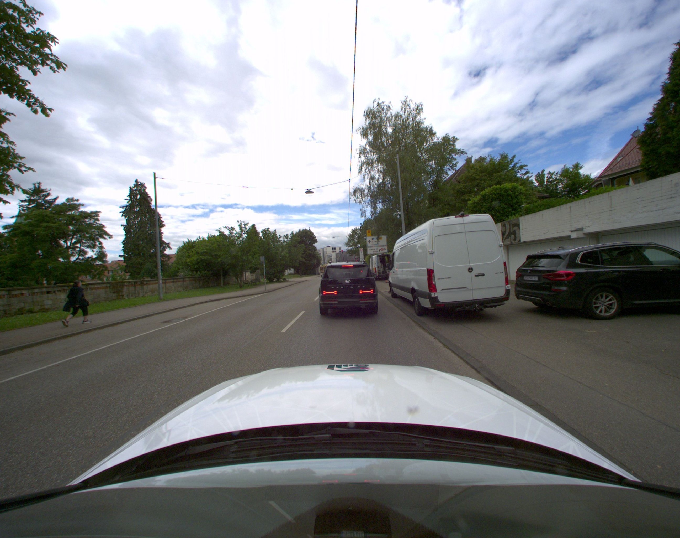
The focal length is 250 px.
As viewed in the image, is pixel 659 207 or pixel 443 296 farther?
pixel 659 207

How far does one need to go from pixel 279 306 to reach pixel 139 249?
4866 cm

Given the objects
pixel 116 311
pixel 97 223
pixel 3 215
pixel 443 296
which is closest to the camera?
pixel 443 296

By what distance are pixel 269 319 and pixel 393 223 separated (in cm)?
1744

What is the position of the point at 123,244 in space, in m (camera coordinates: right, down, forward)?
(-39.53, -4.07, 45.53)

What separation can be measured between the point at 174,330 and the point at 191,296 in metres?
12.4

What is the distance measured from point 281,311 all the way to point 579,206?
12.2 metres

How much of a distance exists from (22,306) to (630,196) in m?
24.7

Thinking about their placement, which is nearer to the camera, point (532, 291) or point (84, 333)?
point (532, 291)

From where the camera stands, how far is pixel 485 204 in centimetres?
1610

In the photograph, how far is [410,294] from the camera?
8.05 metres

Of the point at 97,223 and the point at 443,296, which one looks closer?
the point at 443,296

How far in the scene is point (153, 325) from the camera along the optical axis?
8910mm

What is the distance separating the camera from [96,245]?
136ft

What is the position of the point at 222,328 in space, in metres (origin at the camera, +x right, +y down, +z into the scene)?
(-3.42, 1.68, 7.13)

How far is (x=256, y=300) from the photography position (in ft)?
46.7

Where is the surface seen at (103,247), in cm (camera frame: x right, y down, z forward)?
(-4026, -325, 4245)

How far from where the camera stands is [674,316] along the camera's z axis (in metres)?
5.34

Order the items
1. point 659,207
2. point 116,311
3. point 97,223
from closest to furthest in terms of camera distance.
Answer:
1. point 659,207
2. point 116,311
3. point 97,223

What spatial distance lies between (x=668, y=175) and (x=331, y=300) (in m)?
10.2

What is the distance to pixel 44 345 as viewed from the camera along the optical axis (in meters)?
6.90

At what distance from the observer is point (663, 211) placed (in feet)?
24.2

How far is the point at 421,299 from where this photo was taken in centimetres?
703
